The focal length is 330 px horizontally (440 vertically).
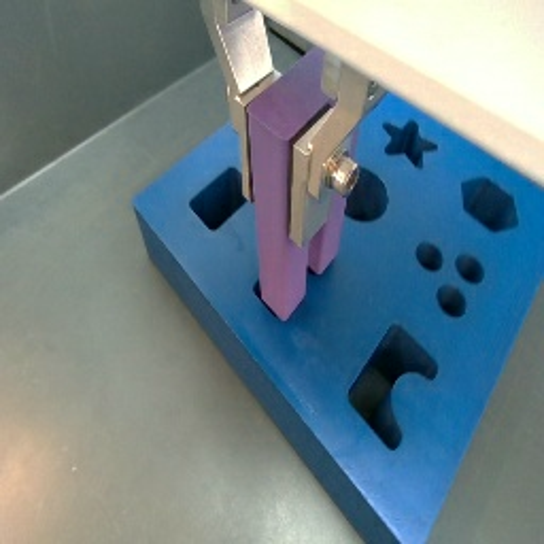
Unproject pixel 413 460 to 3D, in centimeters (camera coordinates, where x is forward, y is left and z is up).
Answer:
(16.7, -7.5, -7.2)

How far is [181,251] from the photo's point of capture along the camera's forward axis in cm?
21.5

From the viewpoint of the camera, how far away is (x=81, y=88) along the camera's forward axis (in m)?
0.309

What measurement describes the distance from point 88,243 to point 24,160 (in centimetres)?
9.4

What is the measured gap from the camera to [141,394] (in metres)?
0.225

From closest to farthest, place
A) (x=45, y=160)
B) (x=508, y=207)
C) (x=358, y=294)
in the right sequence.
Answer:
(x=358, y=294) → (x=508, y=207) → (x=45, y=160)

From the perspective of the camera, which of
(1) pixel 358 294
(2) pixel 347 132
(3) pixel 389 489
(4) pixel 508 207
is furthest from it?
(4) pixel 508 207

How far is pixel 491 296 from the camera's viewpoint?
21.0 centimetres

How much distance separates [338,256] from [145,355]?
0.146 meters

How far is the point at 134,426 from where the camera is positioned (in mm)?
216

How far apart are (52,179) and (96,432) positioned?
0.634ft

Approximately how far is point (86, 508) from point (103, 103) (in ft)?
0.901

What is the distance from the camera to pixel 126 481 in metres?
0.202

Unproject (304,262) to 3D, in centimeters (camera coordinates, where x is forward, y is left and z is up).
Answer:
(17.9, -2.1, 0.4)

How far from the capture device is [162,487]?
0.202 m

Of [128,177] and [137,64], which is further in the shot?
[137,64]

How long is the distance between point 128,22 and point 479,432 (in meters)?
0.393

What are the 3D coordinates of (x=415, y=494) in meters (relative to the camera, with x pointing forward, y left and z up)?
(0.160, -0.073, -0.081)

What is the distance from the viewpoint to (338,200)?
180mm

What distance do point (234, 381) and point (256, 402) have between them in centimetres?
1.9

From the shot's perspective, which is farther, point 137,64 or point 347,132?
point 137,64

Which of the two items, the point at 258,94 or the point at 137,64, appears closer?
the point at 258,94

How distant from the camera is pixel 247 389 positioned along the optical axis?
23.0 centimetres
